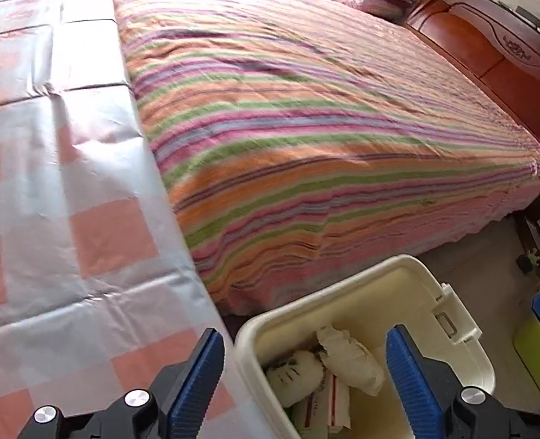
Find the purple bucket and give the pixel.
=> I can't spot any purple bucket.
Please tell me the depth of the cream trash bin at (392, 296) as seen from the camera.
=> Roughly 12.8in.
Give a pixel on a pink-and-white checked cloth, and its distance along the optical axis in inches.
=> (33, 204), 8.2in
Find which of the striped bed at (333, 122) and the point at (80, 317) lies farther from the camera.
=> The striped bed at (333, 122).
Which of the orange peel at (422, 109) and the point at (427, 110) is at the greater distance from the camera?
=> No orange peel in view, so I can't say.
